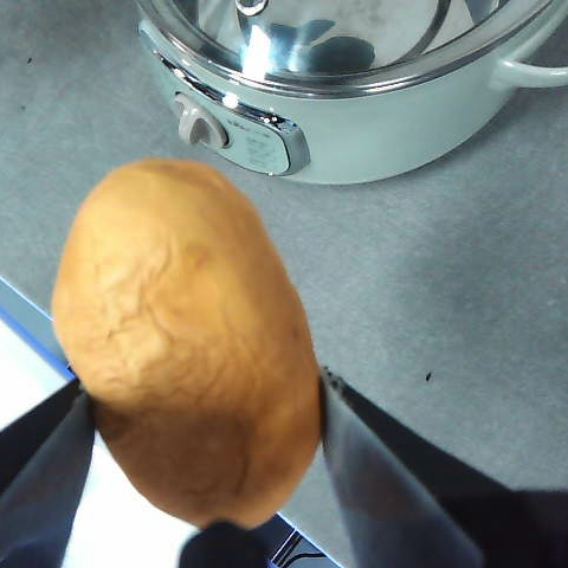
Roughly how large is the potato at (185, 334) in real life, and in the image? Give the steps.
Real span ≈ 8.2 cm
Edges: (112, 173), (268, 518)
Span in the image = √((268 − 112)² + (518 − 173)²) = 379 px
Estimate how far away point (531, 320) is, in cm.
33.9
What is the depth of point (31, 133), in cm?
43.2
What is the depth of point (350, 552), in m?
0.34
